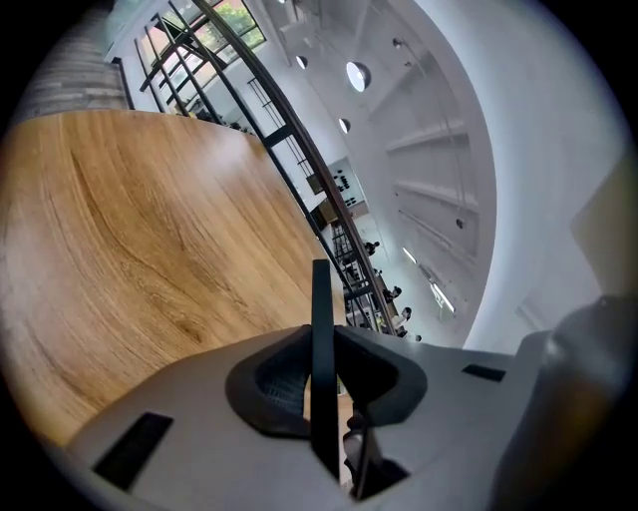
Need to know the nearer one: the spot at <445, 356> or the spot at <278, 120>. the spot at <445, 356>
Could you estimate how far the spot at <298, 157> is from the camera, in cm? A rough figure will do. 487 cm
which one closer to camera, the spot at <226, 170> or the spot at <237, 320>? the spot at <237, 320>
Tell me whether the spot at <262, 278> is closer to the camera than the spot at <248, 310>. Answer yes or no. no
